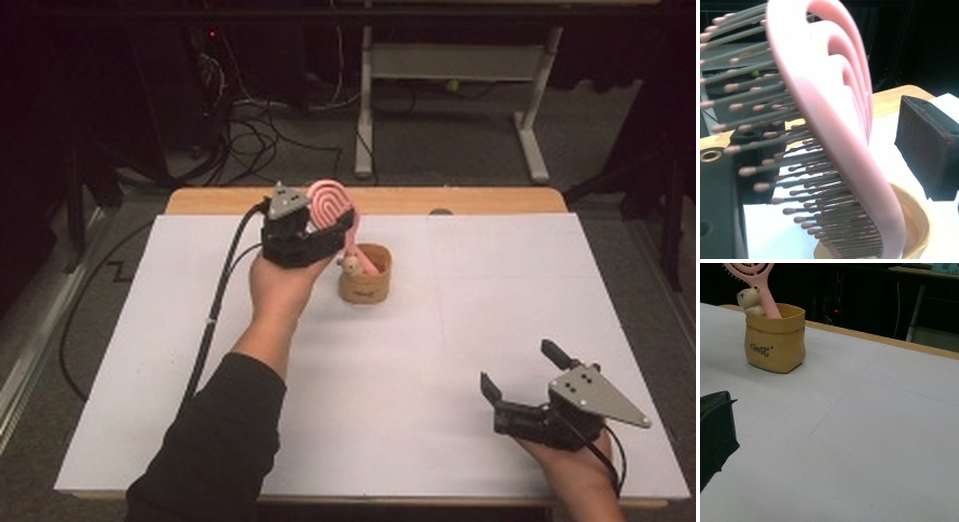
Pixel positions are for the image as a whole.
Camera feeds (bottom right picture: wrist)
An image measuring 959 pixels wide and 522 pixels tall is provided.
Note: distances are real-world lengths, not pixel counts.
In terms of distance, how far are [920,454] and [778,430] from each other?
0.135 m

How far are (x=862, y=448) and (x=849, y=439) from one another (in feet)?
0.049

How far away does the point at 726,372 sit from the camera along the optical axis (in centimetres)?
31.5

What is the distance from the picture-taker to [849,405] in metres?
0.270

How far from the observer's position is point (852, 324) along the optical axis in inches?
75.33

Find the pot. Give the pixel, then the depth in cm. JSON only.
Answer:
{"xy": [775, 339], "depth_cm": 29.3}

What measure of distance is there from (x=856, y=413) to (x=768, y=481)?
0.119 meters

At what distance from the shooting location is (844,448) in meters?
0.214

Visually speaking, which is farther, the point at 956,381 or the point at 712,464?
the point at 956,381

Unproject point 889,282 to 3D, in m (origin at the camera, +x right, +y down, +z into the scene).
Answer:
(0.411, -0.752, 1.606)

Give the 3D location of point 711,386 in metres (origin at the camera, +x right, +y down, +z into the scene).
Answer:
(-0.144, -0.007, 0.284)

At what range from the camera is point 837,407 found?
266 mm

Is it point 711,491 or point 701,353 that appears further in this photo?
point 701,353

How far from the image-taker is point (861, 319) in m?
1.842

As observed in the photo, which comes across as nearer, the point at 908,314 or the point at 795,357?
the point at 795,357

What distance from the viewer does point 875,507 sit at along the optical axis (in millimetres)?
168

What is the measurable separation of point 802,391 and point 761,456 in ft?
0.356

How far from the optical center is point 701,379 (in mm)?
297
